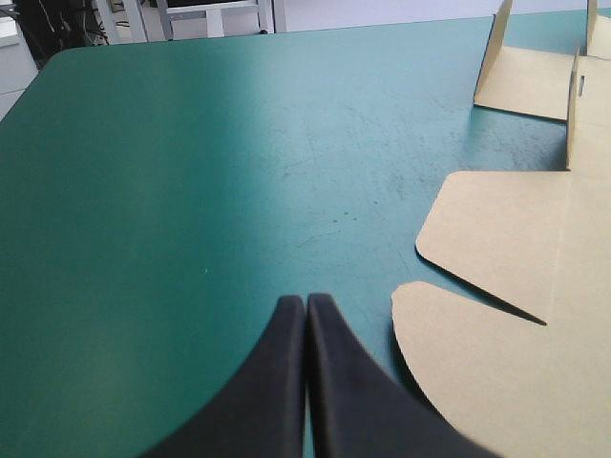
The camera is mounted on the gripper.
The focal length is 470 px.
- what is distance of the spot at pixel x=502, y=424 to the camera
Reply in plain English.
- About 264mm.
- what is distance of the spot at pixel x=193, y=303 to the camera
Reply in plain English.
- About 339mm.
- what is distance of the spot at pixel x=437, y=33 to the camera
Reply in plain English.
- About 700mm.
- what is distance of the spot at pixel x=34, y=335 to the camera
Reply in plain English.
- About 325mm.
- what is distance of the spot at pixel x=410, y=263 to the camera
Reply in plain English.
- About 358mm.
